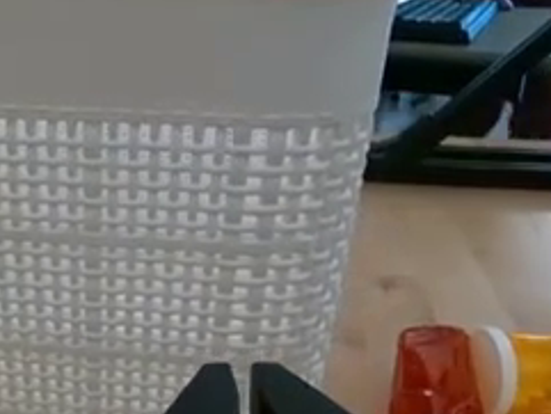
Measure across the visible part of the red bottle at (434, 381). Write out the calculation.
True span ≈ 3.9 cm
Edges: (392, 384), (474, 379)
Span in the image = √((474 − 392)² + (384 − 379)²) = 82 px
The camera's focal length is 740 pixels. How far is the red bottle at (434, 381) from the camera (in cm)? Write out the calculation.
Depth = focal length × true span / span in the image = 740 × 3.9 / 82 = 35.2 cm
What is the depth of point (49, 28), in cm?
12.6
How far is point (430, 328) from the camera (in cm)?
39.8
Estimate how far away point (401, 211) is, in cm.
65.0
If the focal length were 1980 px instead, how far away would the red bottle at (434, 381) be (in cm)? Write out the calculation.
Depth = focal length × true span / span in the image = 1980 × 3.9 / 82 = 94.2 cm
